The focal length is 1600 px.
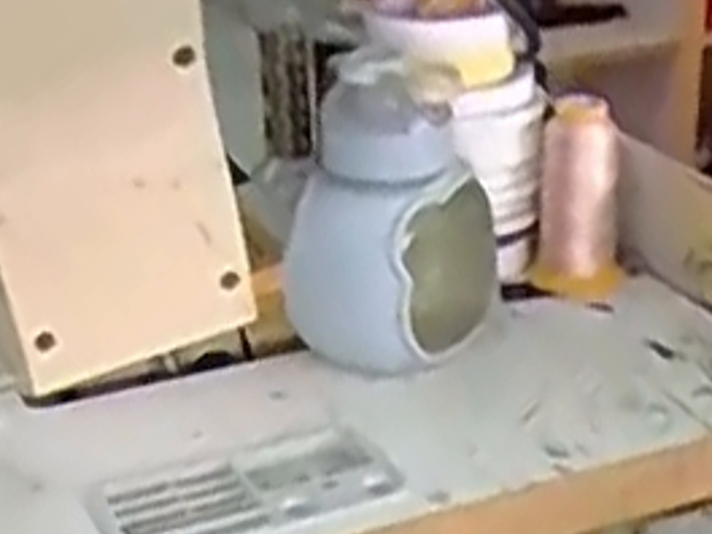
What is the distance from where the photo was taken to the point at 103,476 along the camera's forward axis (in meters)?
0.819

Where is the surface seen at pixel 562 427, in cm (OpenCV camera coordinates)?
(11.1, 8.6, 85.3)

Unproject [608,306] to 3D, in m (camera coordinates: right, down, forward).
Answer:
(0.156, 0.024, 0.982)

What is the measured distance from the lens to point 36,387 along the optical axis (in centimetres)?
89.7

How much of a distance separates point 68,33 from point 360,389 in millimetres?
246

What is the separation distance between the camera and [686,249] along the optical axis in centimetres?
102.0

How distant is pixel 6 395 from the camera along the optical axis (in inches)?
35.71

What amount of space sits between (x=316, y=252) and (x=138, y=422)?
14.0cm

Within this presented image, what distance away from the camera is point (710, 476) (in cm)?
83.7

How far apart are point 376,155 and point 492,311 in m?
0.151

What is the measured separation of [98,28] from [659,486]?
14.92 inches

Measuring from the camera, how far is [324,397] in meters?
0.891

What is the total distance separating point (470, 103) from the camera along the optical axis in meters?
0.956

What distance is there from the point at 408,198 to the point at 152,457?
0.197 meters

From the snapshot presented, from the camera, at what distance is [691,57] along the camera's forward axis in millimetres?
2508

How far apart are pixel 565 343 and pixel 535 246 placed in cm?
13.1

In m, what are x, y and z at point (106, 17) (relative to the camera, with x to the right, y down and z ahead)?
(-0.129, -0.129, 0.853)

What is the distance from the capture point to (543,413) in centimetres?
86.3
